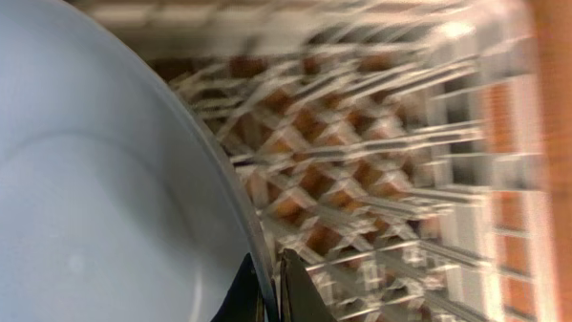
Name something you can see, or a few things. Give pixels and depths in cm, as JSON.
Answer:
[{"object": "big blue plate", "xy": [88, 203], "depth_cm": 12.5}]

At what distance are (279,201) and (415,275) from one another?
16.6 centimetres

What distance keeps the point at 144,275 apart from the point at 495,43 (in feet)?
0.999

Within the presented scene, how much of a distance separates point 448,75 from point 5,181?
34.3 cm

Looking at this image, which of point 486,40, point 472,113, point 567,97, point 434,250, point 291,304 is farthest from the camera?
point 567,97

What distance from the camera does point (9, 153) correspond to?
0.123 m

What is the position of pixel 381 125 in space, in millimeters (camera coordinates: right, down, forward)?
(95, -35, 312)

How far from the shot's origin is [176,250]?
123 mm

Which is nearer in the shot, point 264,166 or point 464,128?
point 264,166

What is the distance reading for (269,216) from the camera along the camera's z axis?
0.280 metres

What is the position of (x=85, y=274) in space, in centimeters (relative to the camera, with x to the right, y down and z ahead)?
(-8.5, 4.8, 12.8)

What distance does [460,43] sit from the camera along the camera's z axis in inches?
11.33

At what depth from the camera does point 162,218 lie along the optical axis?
123mm

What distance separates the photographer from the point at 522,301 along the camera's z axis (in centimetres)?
28.0

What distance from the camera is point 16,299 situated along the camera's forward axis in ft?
0.419

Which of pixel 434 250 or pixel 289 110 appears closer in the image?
pixel 289 110

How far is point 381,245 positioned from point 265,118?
17.0 centimetres

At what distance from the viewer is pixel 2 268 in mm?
127
